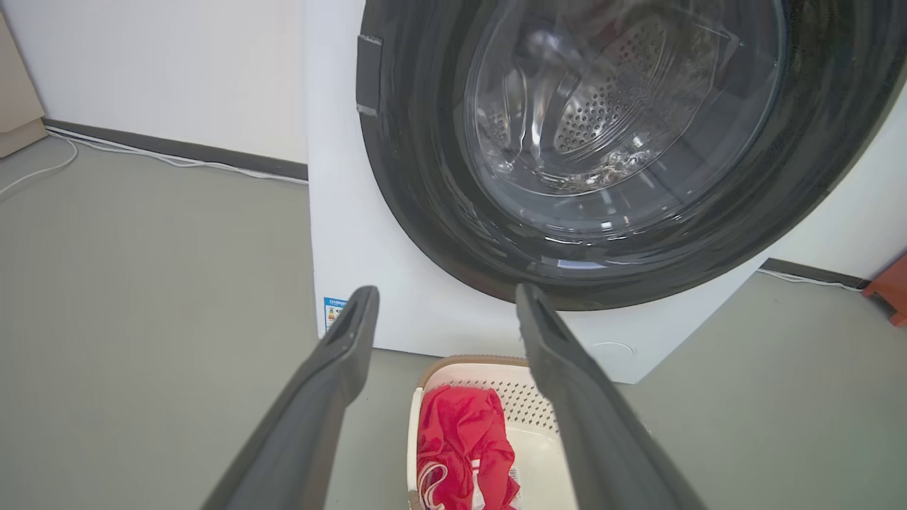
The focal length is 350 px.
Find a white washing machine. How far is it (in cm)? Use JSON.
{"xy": [584, 147], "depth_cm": 40.7}
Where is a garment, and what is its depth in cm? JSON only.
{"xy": [461, 415], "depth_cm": 46.1}
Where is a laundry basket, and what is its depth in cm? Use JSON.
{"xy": [496, 372], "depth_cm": 50.4}
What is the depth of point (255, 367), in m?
0.553
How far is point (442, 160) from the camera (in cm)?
36.3
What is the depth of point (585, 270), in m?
0.436
